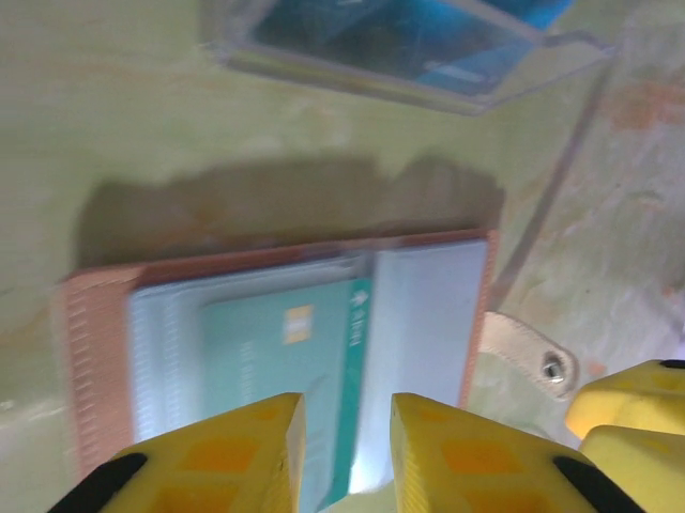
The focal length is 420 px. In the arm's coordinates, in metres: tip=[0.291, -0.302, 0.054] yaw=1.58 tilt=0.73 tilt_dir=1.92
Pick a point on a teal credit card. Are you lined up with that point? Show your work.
Teal credit card: at (293, 341)
Spot straight below the gripper: (283, 342)
Error right in the picture ≈ 0.003 m
Error up in the picture ≈ -0.001 m
Picture right, in the arm's axes = (cos(yaw), sin(yaw)) = (cos(1.58), sin(1.58)) = (-0.009, 1.000)
Picture up, in the arm's axes = (-sin(yaw), cos(yaw)) = (-1.000, -0.009)
Move = error right × picture right + error up × picture up = 0.003 × (-0.009, 1.000) + (-0.001) × (-1.000, -0.009) = (0.001, 0.003) m
Target = tip + move = (0.291, -0.302) + (0.001, 0.003) = (0.292, -0.299) m
Length of the move = √(0.001² + 0.003²) = 0.003 m
Lined up (within 0.02 m)? 0.003 < 0.02, so yes
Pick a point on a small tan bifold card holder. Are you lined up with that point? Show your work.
Small tan bifold card holder: at (91, 304)
Spot straight below the gripper: (283, 342)
Error right in the picture ≈ -0.043 m
Error up in the picture ≈ 0.018 m
Picture right, in the arm's axes = (cos(yaw), sin(yaw)) = (cos(1.58), sin(1.58)) = (-0.009, 1.000)
Picture up, in the arm's axes = (-sin(yaw), cos(yaw)) = (-1.000, -0.009)
Move = error right × picture right + error up × picture up = -0.043 × (-0.009, 1.000) + 0.018 × (-1.000, -0.009) = (-0.018, -0.043) m
Target = tip + move = (0.291, -0.302) + (-0.018, -0.043) = (0.273, -0.345) m
Length of the move = √((-0.018)² + (-0.043)²) = 0.047 m
Lined up (within 0.02 m)? 0.047 ≥ 0.02, so no
